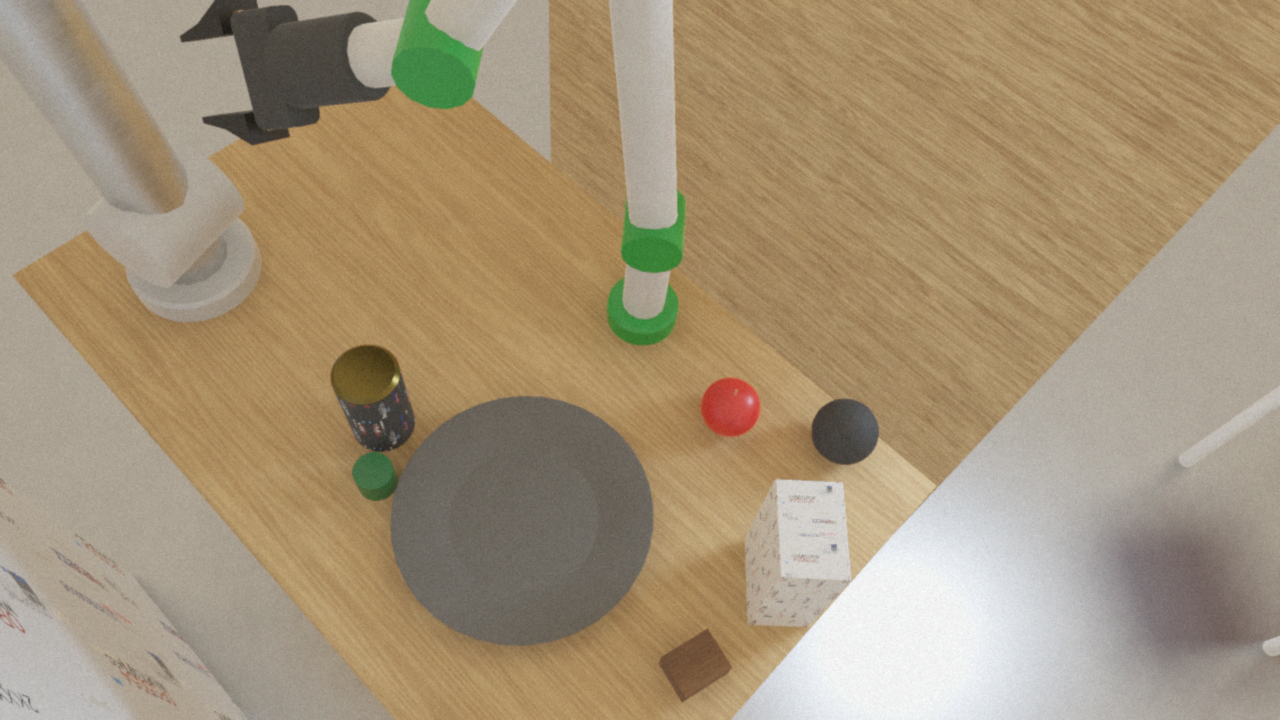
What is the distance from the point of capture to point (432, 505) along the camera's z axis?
0.988 m

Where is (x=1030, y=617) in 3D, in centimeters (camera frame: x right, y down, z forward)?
(72.6, 47.9, 179.1)

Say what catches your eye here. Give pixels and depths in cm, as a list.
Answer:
- box [796,553]: 82.9 cm
- ball [845,431]: 99.8 cm

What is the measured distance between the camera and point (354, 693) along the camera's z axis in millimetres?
1641

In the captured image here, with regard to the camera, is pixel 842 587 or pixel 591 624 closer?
pixel 842 587

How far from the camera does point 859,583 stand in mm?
1798

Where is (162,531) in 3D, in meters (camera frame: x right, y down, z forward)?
(-0.867, 0.311, 1.750)

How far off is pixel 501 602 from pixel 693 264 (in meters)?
0.886

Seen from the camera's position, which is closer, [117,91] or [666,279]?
[117,91]

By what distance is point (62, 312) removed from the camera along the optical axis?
1.074 meters

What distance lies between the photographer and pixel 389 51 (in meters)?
0.716

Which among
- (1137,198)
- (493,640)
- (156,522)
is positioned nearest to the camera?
(493,640)

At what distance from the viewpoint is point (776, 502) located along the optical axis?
0.851 m

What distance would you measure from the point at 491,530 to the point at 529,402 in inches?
5.66

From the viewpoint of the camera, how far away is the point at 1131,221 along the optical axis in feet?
3.275

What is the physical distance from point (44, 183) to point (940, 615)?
6.772 feet

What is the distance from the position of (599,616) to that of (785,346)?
2.679ft

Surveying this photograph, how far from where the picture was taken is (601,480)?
101.6 centimetres
